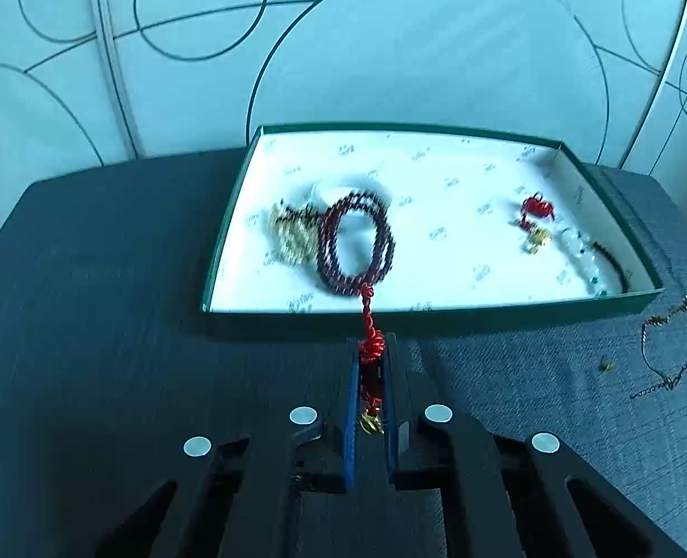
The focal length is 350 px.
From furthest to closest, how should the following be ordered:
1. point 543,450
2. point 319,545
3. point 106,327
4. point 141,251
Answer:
point 141,251
point 106,327
point 319,545
point 543,450

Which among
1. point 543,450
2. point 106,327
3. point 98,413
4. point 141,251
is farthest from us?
point 141,251

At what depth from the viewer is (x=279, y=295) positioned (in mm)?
224

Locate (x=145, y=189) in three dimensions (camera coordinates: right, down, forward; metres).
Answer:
(-0.203, -0.087, 0.300)

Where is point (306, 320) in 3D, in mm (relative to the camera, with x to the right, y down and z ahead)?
(-20, 22, 181)

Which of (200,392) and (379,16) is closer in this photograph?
(200,392)

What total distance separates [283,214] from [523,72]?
12.56 inches

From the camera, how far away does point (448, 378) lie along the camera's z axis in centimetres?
18.9

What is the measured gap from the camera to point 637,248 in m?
0.21

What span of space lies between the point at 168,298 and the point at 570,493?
244 millimetres

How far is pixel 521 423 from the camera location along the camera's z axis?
16.8 centimetres

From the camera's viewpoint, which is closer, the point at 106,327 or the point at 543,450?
the point at 543,450

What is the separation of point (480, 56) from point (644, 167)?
390 mm

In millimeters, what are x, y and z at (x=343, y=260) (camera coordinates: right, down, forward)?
(0, -13, 241)

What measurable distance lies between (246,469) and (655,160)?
0.69 meters

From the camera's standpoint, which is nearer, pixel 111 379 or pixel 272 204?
pixel 111 379

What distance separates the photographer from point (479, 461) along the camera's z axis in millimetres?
61

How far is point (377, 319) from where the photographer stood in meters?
0.18

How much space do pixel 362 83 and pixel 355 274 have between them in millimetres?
227

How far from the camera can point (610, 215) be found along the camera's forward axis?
0.24 meters

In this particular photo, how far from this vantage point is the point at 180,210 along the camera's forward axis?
279 mm

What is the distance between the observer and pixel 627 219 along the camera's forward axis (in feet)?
0.93

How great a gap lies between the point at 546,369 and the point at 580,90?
366 mm
